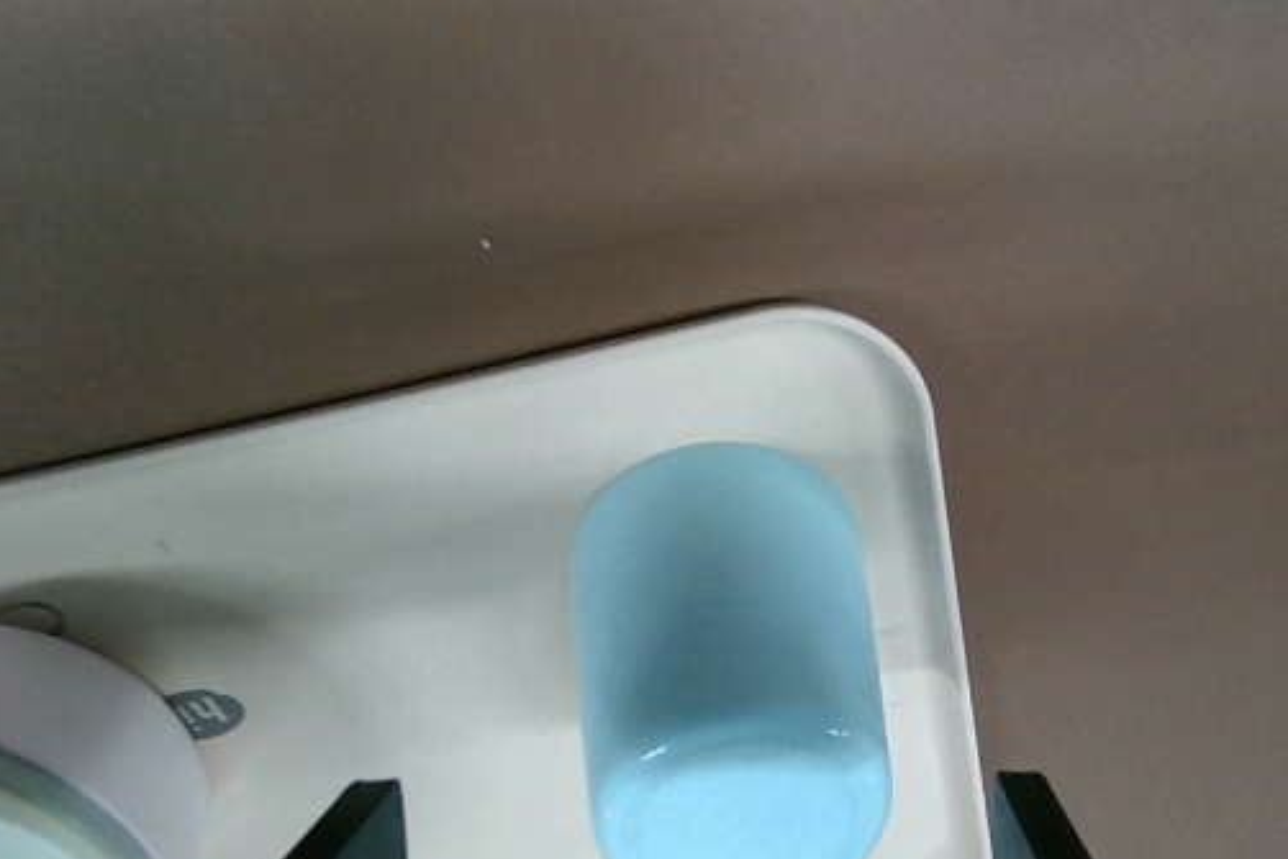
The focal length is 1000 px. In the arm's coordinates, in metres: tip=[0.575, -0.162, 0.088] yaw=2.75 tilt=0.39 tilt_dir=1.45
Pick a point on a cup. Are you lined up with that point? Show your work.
Cup: pixel (722, 678)
Where the gripper would land: (703, 778)
Offset right in the image ≈ 0.004 m
Offset up in the image ≈ 0.008 m
Image right, in the arm's axes = (cos(yaw), sin(yaw)) = (cos(2.75), sin(2.75)) = (-0.924, 0.382)
Image up, in the arm's axes = (-sin(yaw), cos(yaw)) = (-0.382, -0.924)
Move = offset right × image right + offset up × image up = 0.004 × (-0.924, 0.382) + 0.008 × (-0.382, -0.924) = (-0.007, -0.006) m
New position = tip + move = (0.575, -0.162) + (-0.007, -0.006) = (0.568, -0.168) m
Length of the move = √((-0.007)² + (-0.006)²) = 0.009 m
Lined up (within 0.02 m)? 0.009 < 0.02, so yes
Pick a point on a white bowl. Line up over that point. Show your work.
White bowl: pixel (16, 821)
Where the gripper would land: (703, 778)
Offset right in the image ≈ -0.134 m
Offset up in the image ≈ -0.025 m
Image right, in the arm's axes = (cos(yaw), sin(yaw)) = (cos(2.75), sin(2.75)) = (-0.924, 0.382)
Image up, in the arm's axes = (-sin(yaw), cos(yaw)) = (-0.382, -0.924)
Move = offset right × image right + offset up × image up = -0.134 × (-0.924, 0.382) + (-0.025) × (-0.382, -0.924) = (0.133, -0.028) m
New position = tip + move = (0.575, -0.162) + (0.133, -0.028) = (0.708, -0.190) m
Length of the move = √(0.133² + (-0.028)²) = 0.136 m
Lined up before moving (within 0.02 m)? 0.136 ≥ 0.02, so no
